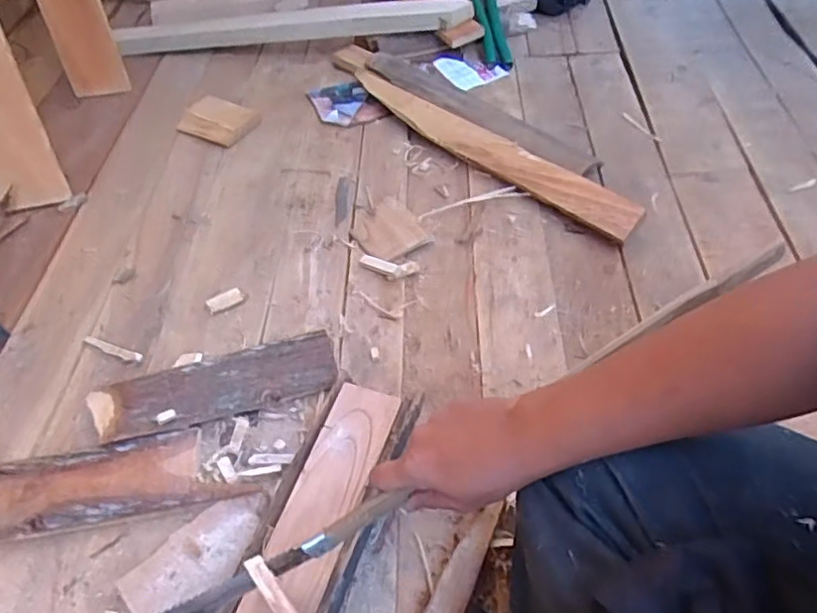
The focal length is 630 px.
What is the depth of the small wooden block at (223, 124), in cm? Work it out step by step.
Opposite edges: (185, 110), (249, 132)
Actual span ≈ 10.9 cm
Apparent span = √((249 - 185)² + (132 - 110)²) = 68 px
Distance = focal length · actual span / apparent span = 630 · 10.9 / 68 = 101.0 cm
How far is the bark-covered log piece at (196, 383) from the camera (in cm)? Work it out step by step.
Opposite edges: (92, 420), (334, 357)
Actual span ≈ 26.3 cm
Apparent span = √((334 - 92)² + (420 - 357)²) = 250 px
Distance = focal length · actual span / apparent span = 630 · 26.3 / 250 = 66.3 cm
